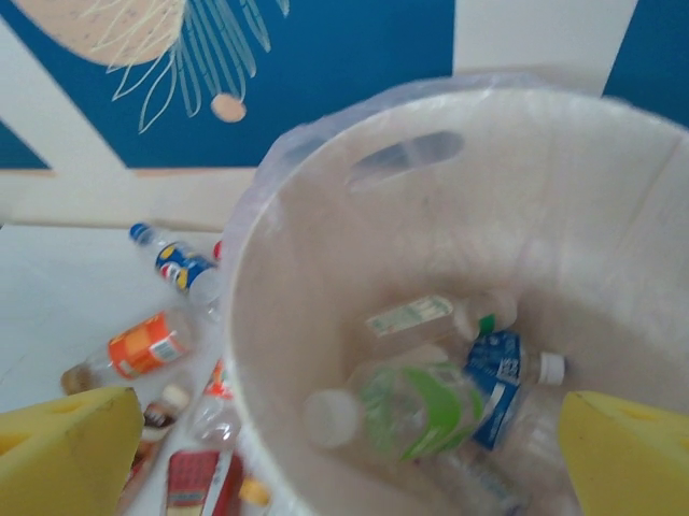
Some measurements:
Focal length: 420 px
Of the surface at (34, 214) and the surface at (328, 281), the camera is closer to the surface at (328, 281).
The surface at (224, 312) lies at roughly 208 mm from the camera.
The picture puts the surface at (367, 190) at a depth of 304 mm.
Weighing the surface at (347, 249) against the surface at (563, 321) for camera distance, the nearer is the surface at (347, 249).
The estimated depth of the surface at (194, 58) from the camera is 397 mm.
